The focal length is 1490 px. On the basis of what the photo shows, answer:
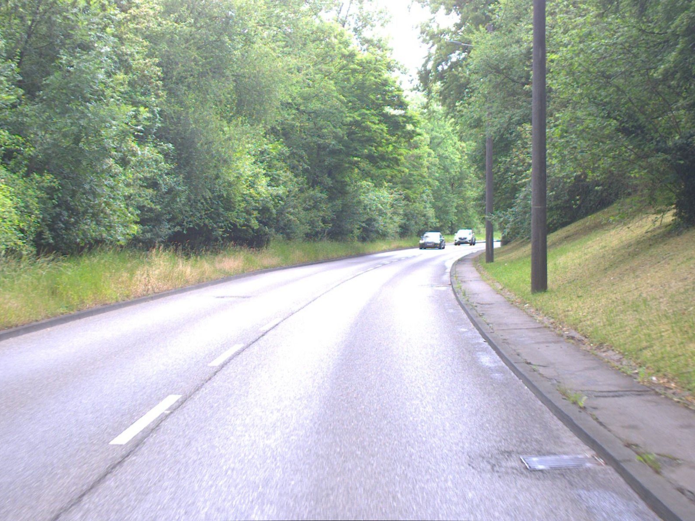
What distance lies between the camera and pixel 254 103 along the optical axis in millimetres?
46446

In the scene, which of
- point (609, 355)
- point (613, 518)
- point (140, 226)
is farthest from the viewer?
point (140, 226)

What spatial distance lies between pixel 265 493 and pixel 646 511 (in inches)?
85.6

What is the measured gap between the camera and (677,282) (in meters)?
22.7

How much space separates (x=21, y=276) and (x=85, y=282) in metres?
2.27

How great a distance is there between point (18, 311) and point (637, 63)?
15108mm

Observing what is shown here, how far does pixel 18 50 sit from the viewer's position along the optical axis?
29.3 m

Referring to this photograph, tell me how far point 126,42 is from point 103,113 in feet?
15.1

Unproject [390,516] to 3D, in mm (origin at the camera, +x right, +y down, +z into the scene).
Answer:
(229, 1363, 7986)

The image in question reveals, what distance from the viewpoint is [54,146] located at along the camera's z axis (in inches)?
1194

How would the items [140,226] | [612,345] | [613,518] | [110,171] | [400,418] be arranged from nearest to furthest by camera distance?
[613,518], [400,418], [612,345], [110,171], [140,226]

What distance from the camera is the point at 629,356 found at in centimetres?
1685

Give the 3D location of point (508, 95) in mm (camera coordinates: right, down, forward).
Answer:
(5970, -6069, 55109)

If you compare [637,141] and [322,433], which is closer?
[322,433]

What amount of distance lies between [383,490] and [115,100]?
1002 inches

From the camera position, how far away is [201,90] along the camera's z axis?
144 feet

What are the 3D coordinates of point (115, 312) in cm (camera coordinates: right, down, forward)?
(-418, 93, 2687)

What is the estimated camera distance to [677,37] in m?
31.0

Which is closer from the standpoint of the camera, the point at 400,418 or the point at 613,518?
the point at 613,518

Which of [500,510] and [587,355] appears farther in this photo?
[587,355]

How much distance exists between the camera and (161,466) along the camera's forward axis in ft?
31.6

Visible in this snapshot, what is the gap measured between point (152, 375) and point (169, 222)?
28.3 m

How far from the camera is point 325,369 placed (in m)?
16.4
